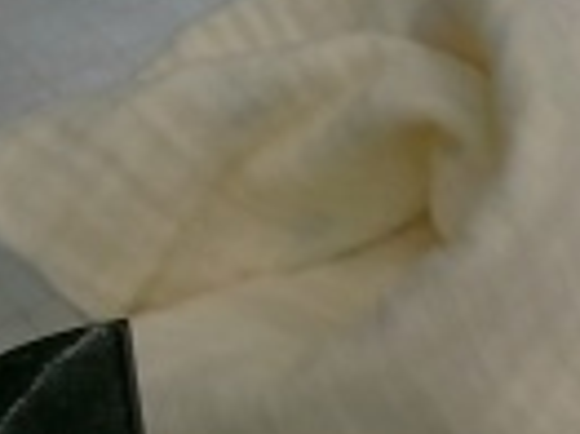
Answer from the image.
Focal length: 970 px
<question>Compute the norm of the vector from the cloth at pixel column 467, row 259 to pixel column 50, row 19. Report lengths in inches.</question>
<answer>8.8</answer>
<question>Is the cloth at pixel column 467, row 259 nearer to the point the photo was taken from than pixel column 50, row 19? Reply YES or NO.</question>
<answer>YES.</answer>
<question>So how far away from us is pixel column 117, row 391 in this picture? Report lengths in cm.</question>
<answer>8.9</answer>
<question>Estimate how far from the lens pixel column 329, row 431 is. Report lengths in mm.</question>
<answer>155</answer>
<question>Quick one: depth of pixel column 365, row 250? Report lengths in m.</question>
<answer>0.206</answer>
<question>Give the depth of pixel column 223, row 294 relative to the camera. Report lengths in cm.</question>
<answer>20.5</answer>
